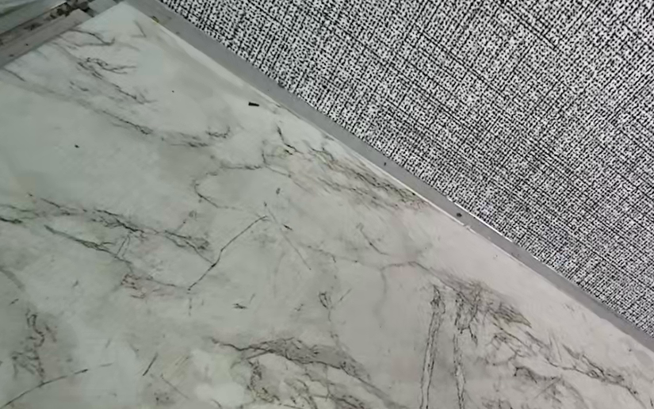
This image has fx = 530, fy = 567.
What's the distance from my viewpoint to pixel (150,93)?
0.466 metres

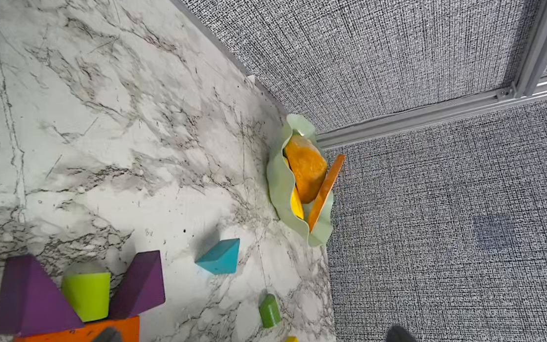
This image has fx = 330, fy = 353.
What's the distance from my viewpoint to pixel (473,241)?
0.726 metres

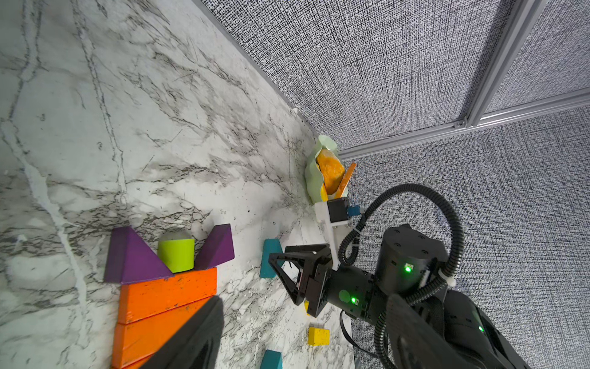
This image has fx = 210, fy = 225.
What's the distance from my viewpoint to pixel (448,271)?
0.192 metres

